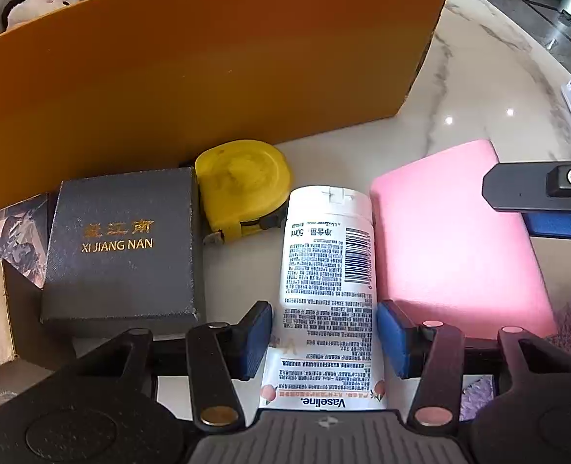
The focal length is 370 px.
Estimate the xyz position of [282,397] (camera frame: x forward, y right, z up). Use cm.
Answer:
(12.0, -0.2, -5.8)

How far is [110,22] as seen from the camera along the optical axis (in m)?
0.109

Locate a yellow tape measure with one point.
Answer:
(243, 184)

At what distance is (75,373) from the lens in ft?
0.223

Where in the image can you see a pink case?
(454, 238)

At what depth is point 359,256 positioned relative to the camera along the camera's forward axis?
148 millimetres

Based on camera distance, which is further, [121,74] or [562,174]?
[121,74]

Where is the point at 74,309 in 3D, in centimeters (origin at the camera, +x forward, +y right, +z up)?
(12.4, -8.3, -3.0)

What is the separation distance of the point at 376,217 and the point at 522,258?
75mm

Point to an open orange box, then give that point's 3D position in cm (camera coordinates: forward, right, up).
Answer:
(180, 81), at (14.8, -4.8, 6.5)

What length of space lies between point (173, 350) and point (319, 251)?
0.074 meters

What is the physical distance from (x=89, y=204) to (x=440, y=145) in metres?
0.213

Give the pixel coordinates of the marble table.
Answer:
(488, 57)

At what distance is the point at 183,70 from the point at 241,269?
0.094 meters

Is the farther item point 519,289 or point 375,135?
point 375,135

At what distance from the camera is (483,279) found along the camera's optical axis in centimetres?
12.7

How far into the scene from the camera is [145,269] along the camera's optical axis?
0.135 meters

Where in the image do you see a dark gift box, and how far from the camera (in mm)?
(124,248), 138 mm

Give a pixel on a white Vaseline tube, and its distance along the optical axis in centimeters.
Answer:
(327, 258), 14.5 centimeters

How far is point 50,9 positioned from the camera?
187 millimetres

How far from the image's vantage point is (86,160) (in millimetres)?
159

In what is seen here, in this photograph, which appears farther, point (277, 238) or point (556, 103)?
point (556, 103)

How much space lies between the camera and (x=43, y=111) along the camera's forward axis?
12.6cm
